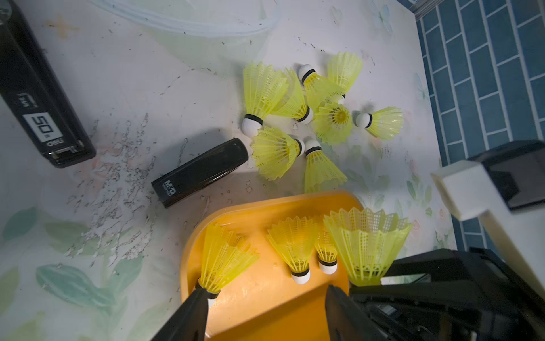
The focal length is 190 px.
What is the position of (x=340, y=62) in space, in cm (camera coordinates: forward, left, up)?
(33.0, -12.8, 19.5)

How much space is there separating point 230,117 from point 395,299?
0.833 feet

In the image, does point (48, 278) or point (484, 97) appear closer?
point (48, 278)

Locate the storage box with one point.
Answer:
(259, 207)

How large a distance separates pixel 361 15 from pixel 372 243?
1.748ft

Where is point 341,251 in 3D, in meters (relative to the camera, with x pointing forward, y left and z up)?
(0.174, -0.069, -0.059)

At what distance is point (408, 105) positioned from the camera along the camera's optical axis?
515 millimetres

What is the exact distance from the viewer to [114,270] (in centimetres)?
18.4

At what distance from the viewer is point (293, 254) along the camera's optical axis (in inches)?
9.66

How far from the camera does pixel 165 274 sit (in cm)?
20.4

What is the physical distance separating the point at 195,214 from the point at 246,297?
11.6 cm

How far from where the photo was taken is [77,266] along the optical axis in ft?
0.565

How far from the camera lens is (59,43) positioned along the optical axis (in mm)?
186

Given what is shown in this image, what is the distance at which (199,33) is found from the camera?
0.255 m

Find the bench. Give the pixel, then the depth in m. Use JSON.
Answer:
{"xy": [146, 88], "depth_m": 0.216}

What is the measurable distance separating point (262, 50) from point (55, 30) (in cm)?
23.7

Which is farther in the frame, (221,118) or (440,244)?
(440,244)

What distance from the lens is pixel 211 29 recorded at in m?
0.264

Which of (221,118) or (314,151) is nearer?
(221,118)
